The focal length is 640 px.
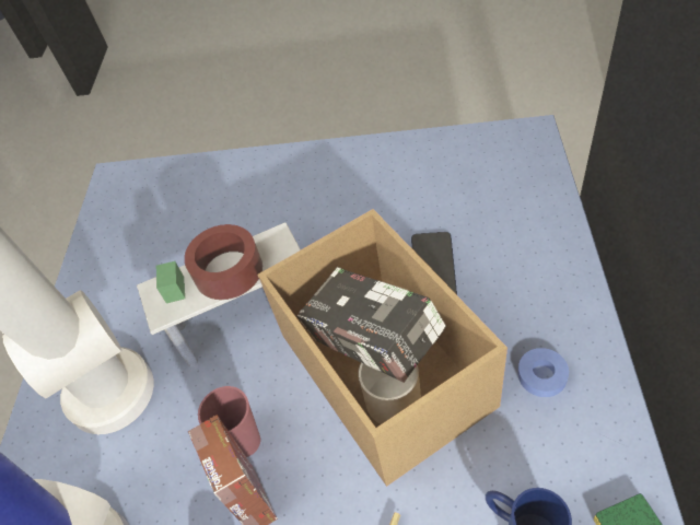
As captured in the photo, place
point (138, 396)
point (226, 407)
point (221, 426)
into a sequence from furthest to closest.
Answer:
point (138, 396) → point (226, 407) → point (221, 426)

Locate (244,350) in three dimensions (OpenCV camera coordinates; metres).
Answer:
(-0.172, 0.143, 1.039)

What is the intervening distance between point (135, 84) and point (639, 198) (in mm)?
2259

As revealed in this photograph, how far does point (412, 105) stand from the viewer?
2.412 m

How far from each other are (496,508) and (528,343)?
0.881ft

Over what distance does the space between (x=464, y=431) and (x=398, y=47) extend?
2.083 m

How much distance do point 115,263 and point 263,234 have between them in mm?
351

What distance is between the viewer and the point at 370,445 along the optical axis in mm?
804

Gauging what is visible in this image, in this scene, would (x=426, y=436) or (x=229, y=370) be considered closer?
(x=426, y=436)

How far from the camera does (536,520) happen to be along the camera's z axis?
0.819 m

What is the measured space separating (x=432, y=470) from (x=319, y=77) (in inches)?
79.69

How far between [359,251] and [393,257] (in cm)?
5.9

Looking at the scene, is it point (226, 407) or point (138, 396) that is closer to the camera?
point (226, 407)

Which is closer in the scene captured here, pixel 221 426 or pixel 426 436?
pixel 221 426

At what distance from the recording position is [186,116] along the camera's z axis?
2.554 metres

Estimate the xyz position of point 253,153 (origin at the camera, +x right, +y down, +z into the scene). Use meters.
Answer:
(-0.202, -0.227, 1.333)

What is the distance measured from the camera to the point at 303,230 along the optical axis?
1.183 metres

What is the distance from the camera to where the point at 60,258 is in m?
2.162

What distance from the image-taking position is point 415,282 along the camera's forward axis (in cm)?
94.2

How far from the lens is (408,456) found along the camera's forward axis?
845 mm

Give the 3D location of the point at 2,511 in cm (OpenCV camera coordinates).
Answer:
(-33.5, 24.0, 61.5)

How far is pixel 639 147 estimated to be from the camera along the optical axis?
1.089 meters

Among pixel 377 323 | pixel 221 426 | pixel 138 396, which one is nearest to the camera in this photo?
pixel 221 426
